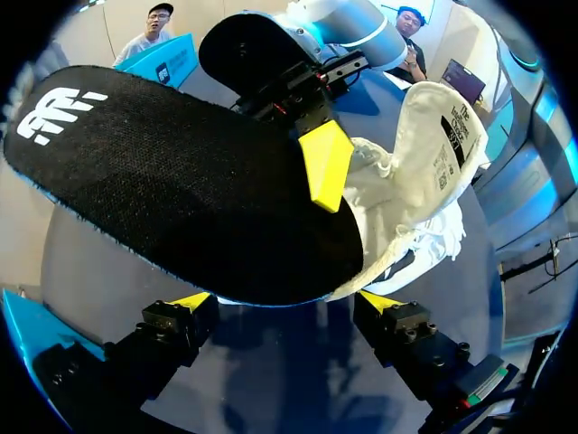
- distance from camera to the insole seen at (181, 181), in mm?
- Close to 45 mm.
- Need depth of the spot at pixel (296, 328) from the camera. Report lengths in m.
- It's about 0.155 m away.
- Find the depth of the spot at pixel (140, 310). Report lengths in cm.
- I'd say 14.6 cm.
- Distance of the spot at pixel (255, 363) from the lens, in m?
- It's 0.139 m away.
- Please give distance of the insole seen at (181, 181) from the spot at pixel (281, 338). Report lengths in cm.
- Straight line: 16.0 cm.
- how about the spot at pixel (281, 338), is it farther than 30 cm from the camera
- nope
